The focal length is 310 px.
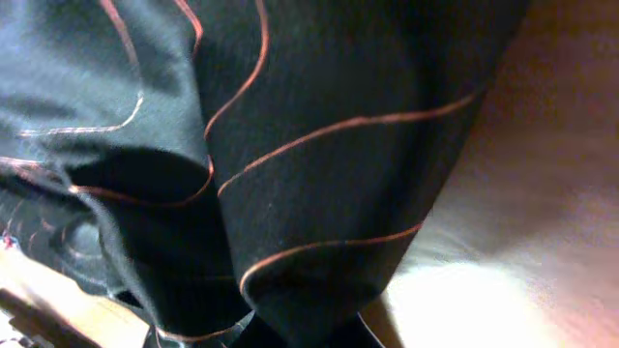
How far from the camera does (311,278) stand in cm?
7.5

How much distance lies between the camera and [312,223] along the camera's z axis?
0.074m

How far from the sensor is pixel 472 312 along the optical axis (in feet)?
0.267

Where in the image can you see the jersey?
(289,145)

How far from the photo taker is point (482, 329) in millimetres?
83

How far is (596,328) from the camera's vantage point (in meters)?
0.068

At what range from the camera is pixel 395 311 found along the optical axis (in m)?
0.093

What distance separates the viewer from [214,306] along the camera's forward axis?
13.7cm
